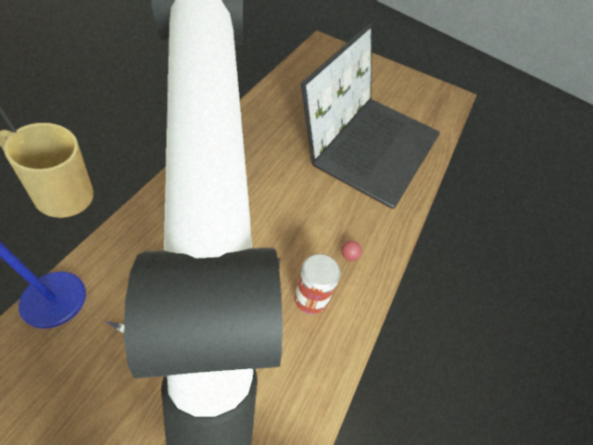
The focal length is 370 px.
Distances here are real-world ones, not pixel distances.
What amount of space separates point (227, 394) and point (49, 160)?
40.0cm

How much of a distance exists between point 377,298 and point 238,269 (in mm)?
555

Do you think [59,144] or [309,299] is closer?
[59,144]

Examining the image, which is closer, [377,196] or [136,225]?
[136,225]

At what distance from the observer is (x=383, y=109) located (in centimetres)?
106.1

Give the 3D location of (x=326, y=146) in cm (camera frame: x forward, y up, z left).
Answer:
(93.3, 19.5, -7.7)

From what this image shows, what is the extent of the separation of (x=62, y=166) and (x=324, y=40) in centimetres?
108.9

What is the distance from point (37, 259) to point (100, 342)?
1345mm

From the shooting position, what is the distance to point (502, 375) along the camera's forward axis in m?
1.619

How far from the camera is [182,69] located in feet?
1.028

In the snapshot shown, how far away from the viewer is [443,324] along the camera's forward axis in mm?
1721

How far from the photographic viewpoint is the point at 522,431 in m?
1.495

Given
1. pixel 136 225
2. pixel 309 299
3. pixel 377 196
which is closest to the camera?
pixel 309 299

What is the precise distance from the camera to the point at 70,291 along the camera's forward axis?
2.137 ft

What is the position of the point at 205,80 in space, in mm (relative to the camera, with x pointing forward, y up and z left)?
(306, 119, 76)

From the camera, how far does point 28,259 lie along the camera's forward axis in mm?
1662

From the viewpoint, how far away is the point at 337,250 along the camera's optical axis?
0.783 metres

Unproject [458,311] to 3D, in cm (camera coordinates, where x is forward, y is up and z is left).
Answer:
(176.8, -43.2, -78.1)

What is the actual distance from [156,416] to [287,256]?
0.361m

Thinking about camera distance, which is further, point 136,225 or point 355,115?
point 355,115

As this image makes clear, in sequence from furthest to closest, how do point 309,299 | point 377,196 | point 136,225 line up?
point 377,196
point 136,225
point 309,299

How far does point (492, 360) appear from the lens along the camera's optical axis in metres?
1.652

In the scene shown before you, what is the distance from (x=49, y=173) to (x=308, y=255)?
0.486m
